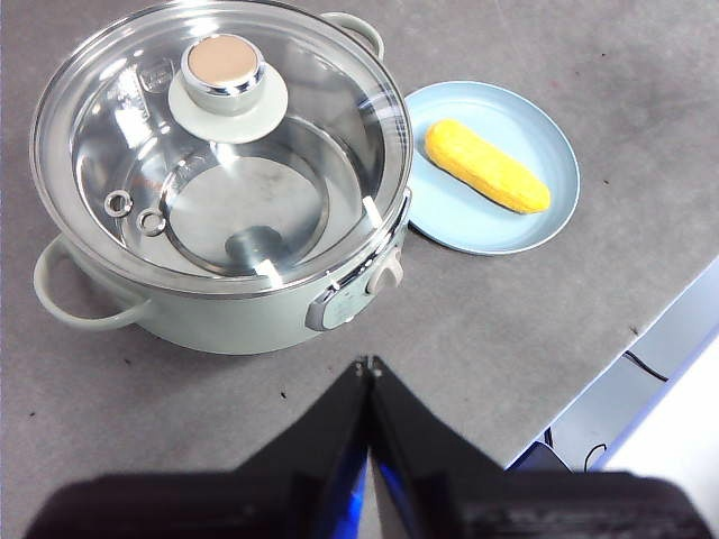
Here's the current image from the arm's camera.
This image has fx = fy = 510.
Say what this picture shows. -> A pot with a clear lid sits on a grey surface beside a plate holding a yellow, elongated object, with dark gripper fingers at the bottom edge.
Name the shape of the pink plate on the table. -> The plate is light blue, and it's round.
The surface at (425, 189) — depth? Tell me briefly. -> About 50 cm from the camera.
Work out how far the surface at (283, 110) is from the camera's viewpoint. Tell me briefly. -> It's 32 cm away.
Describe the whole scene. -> A pale green electric-style pot with a glass lid stands on a grey tabletop, next to a round plate with a long yellow item on it. Dark gripper fingers reach in from the bottom, and a white area with some black cable is visible past the table's edge at the lower right.
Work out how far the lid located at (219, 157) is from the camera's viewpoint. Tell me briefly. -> Roughly 46 cm from the viewpoint.
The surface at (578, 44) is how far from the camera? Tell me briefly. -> Around 61 cm.
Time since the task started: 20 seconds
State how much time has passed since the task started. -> 20 seconds
